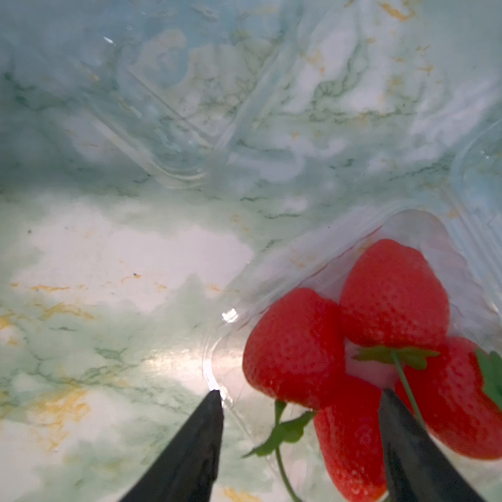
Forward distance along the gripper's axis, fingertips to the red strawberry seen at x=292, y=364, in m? 0.008 m
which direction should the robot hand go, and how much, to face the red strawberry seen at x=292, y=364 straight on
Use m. right by 0.000 m, up by 0.009 m
